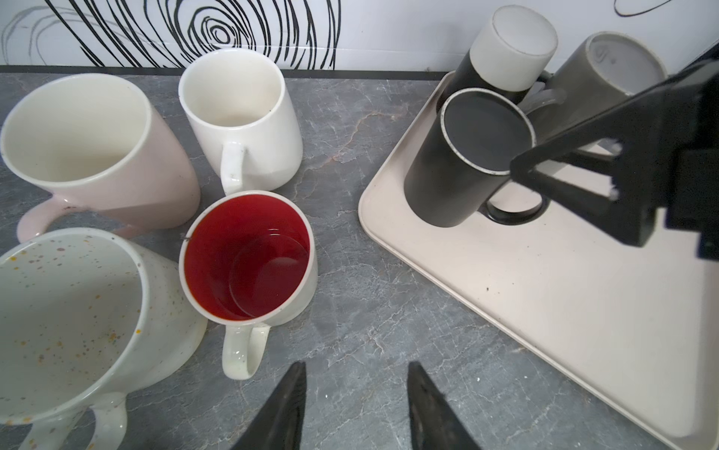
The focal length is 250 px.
* **Euclidean the tray at pixel 545,291–the black mug at pixel 459,167:** 171 mm
* **the tray at pixel 545,291 camera range:** 261 mm
* **3D distance between pixel 631,361 and pixel 140,103:** 474 mm
* **the black mug at pixel 459,167 camera depth:** 195 mm
* **real distance pixel 570,415 to pixel 225,161:** 360 mm
* **depth order pixel 225,161 vs pixel 631,361 - farther:** pixel 631,361
